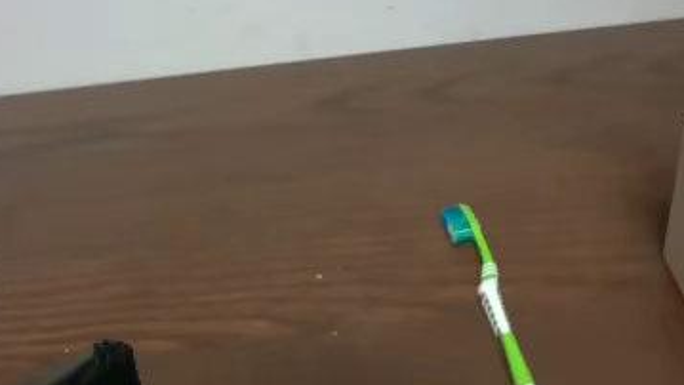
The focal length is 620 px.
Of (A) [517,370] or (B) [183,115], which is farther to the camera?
(B) [183,115]

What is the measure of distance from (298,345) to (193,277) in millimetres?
91

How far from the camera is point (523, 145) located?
442mm

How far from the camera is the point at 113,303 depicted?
1.239 feet

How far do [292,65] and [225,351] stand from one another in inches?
13.80

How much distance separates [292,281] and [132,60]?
362mm

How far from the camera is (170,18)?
0.602 m

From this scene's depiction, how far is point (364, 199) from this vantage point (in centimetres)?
42.0

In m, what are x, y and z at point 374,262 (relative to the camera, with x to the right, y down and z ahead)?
(0.020, 0.041, 0.370)

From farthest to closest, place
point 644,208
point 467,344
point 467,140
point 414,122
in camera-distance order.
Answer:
point 414,122
point 467,140
point 644,208
point 467,344

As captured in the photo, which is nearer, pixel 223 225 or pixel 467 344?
pixel 467 344

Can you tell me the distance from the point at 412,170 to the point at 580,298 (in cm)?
15.8

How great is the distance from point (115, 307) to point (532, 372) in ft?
0.772

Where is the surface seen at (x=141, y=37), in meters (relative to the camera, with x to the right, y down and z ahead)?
(-0.190, -0.150, 0.613)

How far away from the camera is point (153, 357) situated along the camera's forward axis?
34.0cm

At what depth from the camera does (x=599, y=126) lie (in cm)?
44.8

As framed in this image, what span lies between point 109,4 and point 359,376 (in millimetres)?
451

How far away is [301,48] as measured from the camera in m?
0.617

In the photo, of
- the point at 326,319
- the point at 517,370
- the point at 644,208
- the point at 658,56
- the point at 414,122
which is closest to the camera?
the point at 517,370

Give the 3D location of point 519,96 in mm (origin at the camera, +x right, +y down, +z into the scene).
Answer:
(149, -81, 503)

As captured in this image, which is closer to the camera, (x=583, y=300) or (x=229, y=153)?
(x=583, y=300)

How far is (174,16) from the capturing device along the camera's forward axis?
1.970ft

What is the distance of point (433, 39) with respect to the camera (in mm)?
606
